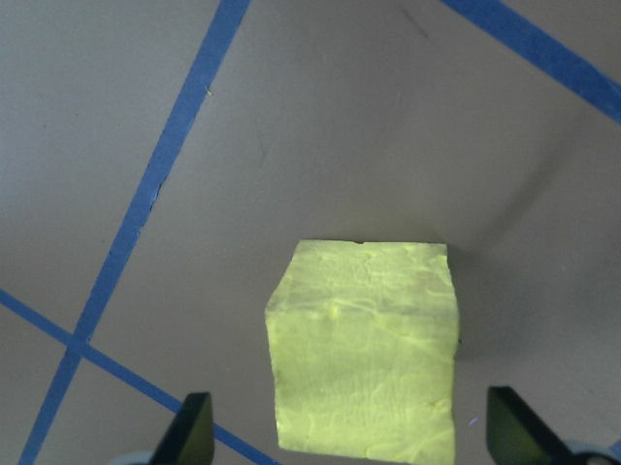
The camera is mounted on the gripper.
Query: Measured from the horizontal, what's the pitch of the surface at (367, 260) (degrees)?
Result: 89
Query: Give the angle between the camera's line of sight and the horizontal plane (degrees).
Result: 65
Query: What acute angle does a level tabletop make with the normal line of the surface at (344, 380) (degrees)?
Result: 88
